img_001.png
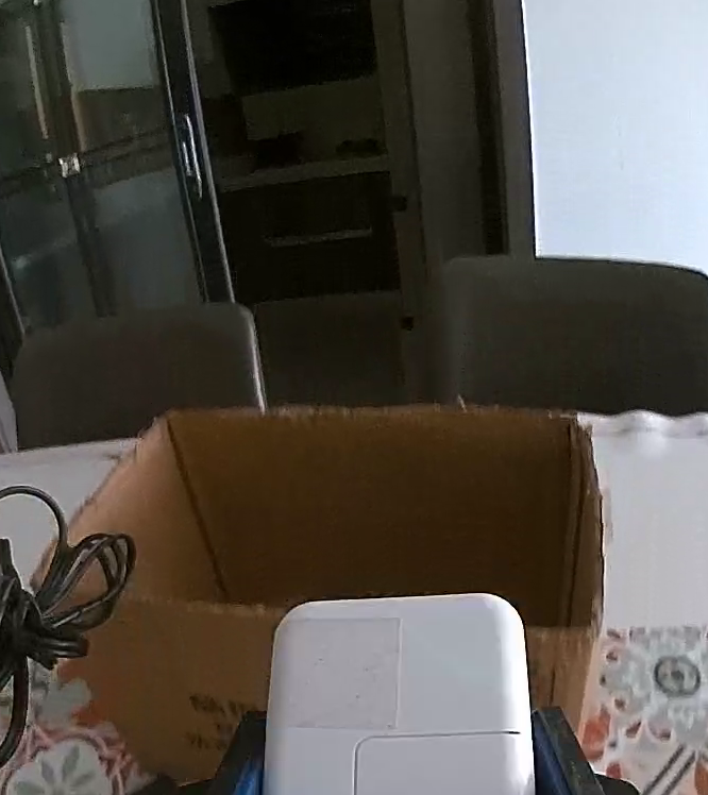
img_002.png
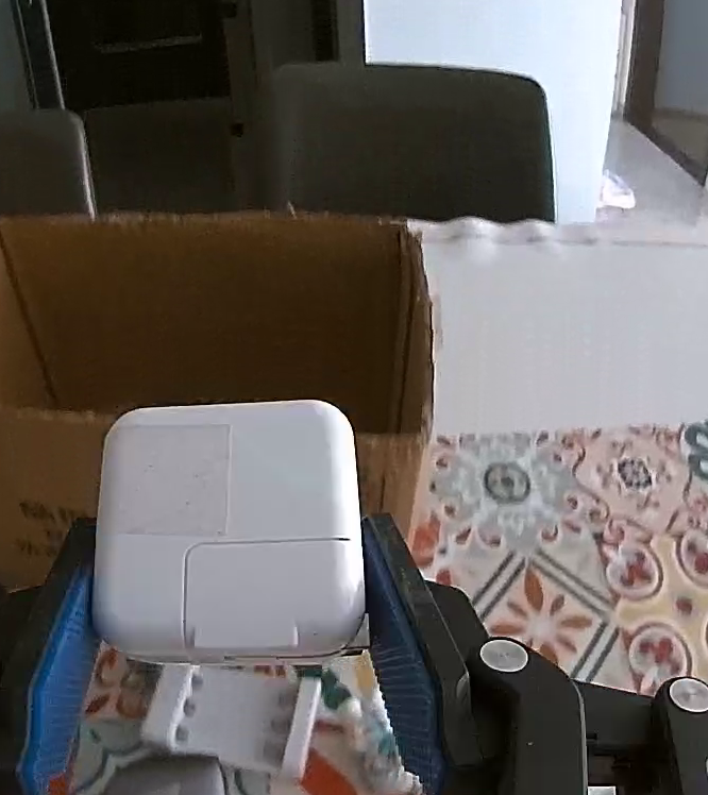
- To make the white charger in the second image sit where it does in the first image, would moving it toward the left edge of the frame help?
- no
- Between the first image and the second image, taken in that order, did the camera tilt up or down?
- down
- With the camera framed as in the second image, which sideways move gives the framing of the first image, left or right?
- left
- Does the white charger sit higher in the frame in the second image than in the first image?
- yes
